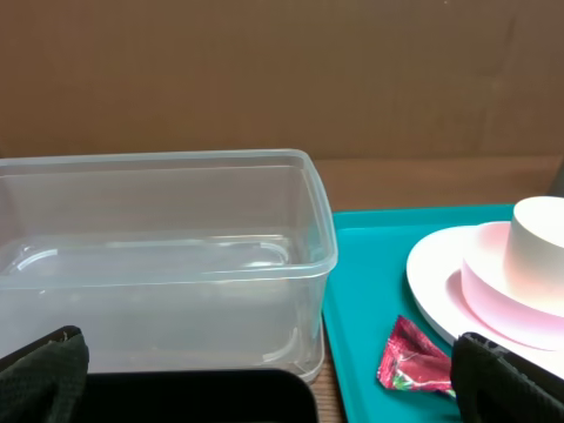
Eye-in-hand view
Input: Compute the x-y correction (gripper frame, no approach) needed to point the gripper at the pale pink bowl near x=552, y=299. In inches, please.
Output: 7.8 inches to the right, 3.9 inches down
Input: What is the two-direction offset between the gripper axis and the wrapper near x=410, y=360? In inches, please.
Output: 3.9 inches to the right, 5.5 inches down
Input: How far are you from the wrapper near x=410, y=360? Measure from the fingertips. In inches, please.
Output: 8.4 inches
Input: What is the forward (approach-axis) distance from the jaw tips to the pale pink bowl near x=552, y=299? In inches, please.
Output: 5.5 inches
